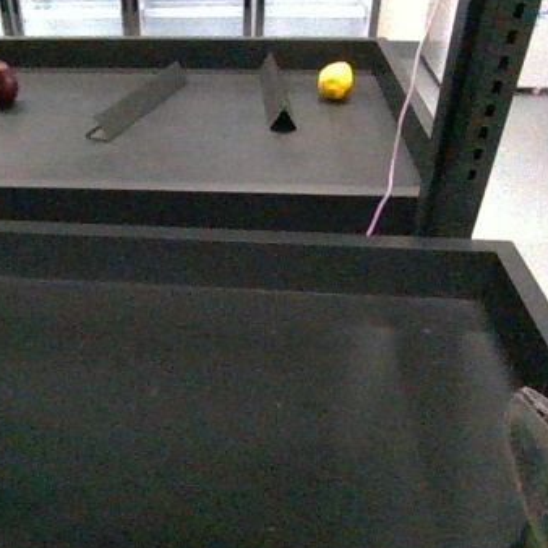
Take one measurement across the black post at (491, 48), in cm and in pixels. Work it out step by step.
Physical size: about 7.2 cm
Edges: (453, 36), (524, 58)
Size in pixels = sqrt((524 - 453)^2 + (58 - 36)^2) = 74 px
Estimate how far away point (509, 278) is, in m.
0.689
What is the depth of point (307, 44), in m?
1.443
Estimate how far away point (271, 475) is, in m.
0.560
